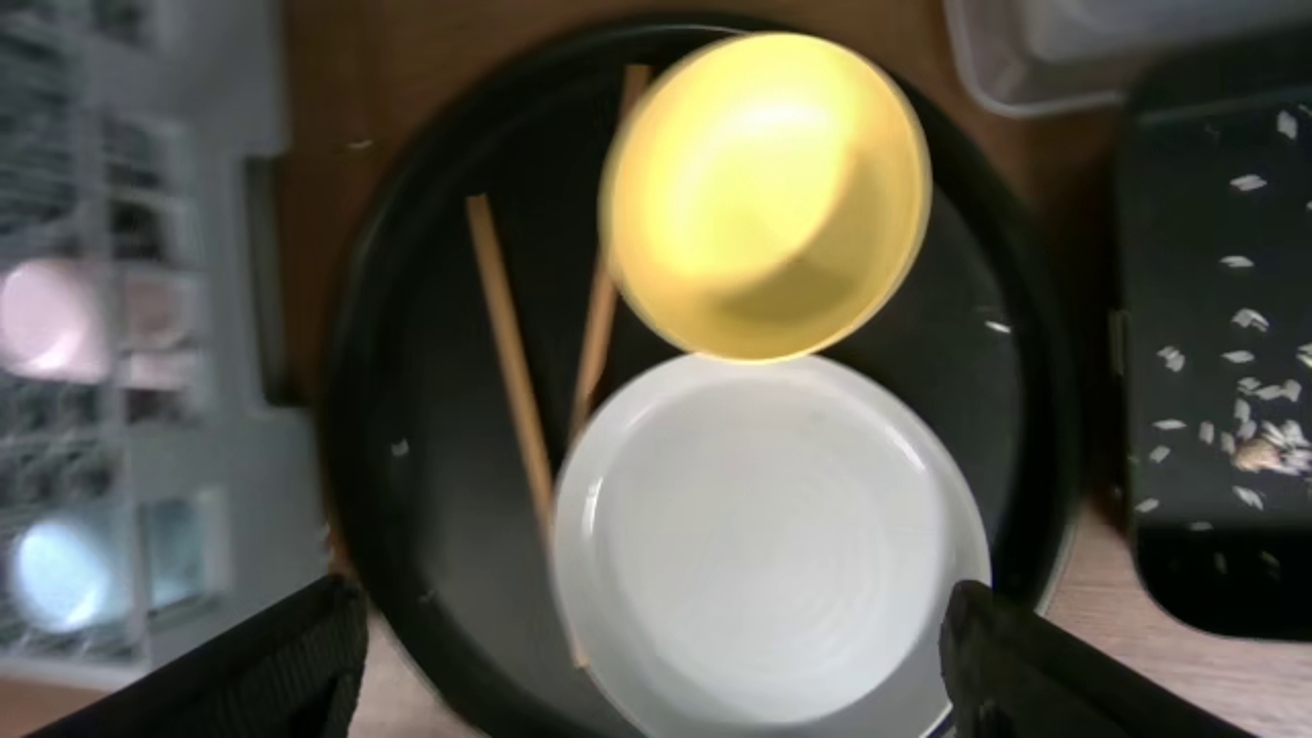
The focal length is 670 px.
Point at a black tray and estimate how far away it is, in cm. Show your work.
Position in the image: (1222, 552)
Opposite edges: (1214, 50), (1214, 630)
Span in the image = 630 − 50 = 580 px
Physical span ≈ 19.1 cm
Depth = focal length × physical span ÷ span in the image = 670 × 19.1 ÷ 580 = 22.1 cm
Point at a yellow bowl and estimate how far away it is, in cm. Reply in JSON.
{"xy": [767, 181], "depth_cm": 28.5}
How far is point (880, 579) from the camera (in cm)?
27.7
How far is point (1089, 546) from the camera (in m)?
0.254
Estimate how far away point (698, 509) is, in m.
0.307
